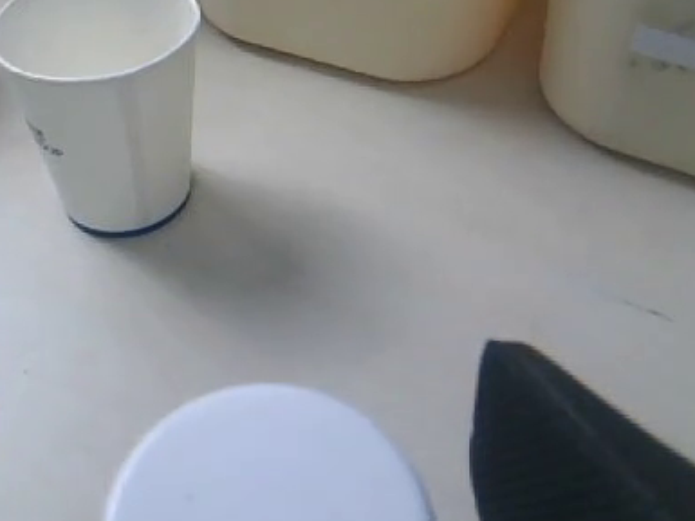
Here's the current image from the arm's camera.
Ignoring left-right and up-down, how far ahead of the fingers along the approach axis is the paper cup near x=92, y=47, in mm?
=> 247
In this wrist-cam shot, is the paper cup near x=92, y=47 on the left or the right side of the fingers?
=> left
